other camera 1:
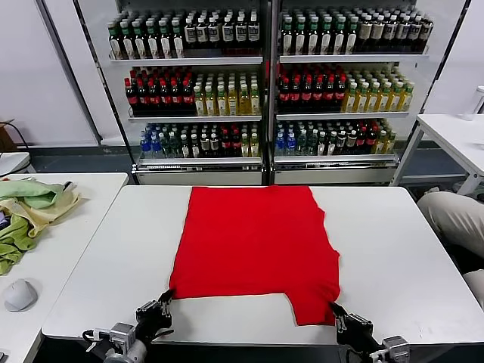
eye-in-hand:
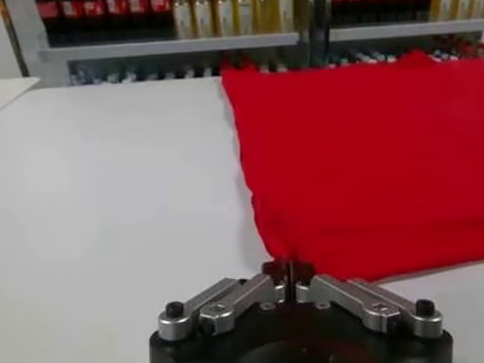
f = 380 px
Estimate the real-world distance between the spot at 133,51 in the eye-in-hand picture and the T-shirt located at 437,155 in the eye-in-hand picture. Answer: 1.192 m
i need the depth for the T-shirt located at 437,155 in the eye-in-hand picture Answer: 0.348 m
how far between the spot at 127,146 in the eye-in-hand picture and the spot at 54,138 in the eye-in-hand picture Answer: 0.095 m
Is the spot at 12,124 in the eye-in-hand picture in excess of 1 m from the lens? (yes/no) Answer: no
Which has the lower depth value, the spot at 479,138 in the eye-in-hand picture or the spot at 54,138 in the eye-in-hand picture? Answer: the spot at 479,138 in the eye-in-hand picture
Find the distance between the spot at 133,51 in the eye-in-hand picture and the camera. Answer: 1.313 m
